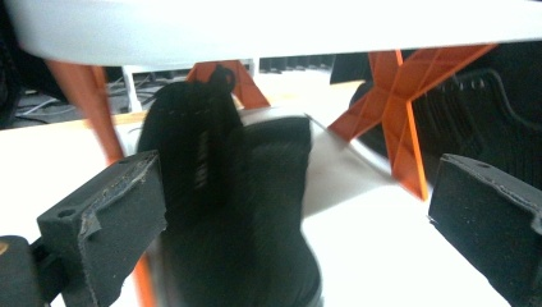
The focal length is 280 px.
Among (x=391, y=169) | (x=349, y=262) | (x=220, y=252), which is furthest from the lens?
(x=391, y=169)

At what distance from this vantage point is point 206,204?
0.14 m

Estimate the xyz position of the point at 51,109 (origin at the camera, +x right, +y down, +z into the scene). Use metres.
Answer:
(-1.212, -0.247, 1.520)

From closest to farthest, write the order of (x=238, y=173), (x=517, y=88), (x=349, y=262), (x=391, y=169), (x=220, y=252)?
1. (x=238, y=173)
2. (x=220, y=252)
3. (x=349, y=262)
4. (x=517, y=88)
5. (x=391, y=169)

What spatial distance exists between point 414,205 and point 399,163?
0.138ft

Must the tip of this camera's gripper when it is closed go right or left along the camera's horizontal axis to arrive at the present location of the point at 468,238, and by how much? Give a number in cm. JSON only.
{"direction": "right", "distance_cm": 4.7}

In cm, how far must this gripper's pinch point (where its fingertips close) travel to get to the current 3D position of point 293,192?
1.6

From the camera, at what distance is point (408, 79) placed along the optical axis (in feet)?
0.79

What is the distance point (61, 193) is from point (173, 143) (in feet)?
0.48

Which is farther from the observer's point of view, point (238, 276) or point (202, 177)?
point (202, 177)

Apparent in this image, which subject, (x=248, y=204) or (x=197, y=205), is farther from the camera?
(x=197, y=205)

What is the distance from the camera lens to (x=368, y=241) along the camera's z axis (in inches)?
8.42

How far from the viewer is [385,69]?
258 millimetres

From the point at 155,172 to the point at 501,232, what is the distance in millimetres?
98

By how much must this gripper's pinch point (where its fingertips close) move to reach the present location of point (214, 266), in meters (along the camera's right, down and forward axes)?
(-0.035, 0.043, 0.010)

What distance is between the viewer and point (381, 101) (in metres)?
0.27

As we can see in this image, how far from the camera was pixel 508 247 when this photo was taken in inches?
2.65

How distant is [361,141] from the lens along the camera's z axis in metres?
0.34

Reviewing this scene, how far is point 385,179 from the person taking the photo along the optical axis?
0.28 m

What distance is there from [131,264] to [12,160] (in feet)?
0.97

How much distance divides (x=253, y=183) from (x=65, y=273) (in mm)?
55

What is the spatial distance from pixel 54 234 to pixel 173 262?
89mm

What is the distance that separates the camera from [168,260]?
0.14 meters

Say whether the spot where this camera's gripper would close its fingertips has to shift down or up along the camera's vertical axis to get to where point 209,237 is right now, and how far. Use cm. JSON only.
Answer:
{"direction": "down", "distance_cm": 3.2}

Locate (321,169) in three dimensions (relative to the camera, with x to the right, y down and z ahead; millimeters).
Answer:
(51, 16, 285)

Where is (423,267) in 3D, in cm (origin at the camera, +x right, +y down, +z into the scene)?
(11.5, 8.6, 20.8)

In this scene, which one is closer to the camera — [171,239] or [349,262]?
[171,239]
